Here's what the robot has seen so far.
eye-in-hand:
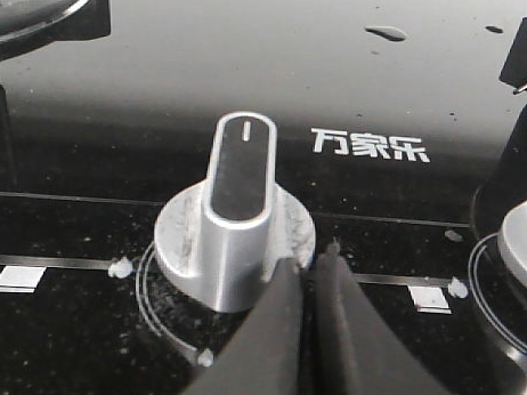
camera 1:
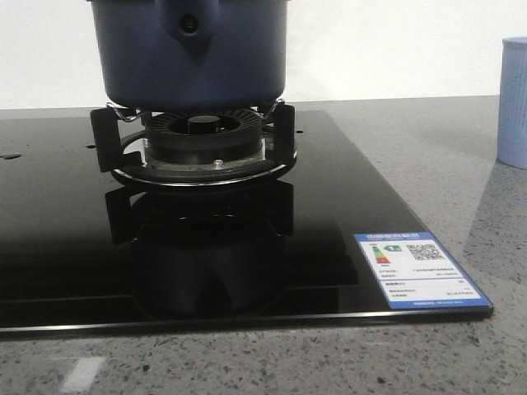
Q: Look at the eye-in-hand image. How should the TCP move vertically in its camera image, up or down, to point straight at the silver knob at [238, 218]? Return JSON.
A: {"answer": "up"}
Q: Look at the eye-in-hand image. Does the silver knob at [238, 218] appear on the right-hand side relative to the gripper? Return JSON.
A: {"answer": false}
